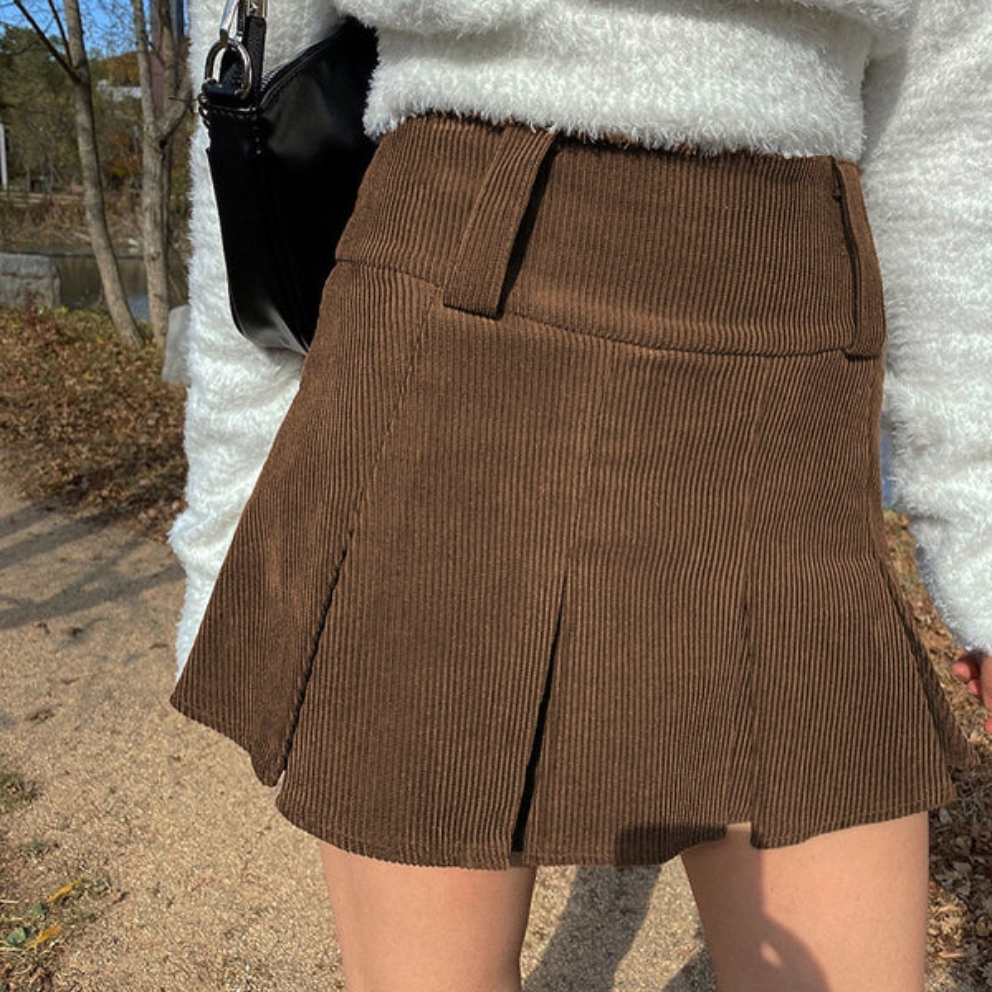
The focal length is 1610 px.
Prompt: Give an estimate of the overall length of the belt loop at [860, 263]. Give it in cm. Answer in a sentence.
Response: At full length, the belt loop at [860, 263] measures close to 10.5 cm.

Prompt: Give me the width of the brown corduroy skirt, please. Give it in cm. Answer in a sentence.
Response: The breadth of the brown corduroy skirt is about 36.6 cm.

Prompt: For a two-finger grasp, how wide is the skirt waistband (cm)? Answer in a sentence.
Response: The skirt waistband is roughly 9.6 cm across.

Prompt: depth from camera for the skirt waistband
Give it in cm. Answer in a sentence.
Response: The range from the camera to the skirt waistband is 80.1 cm.

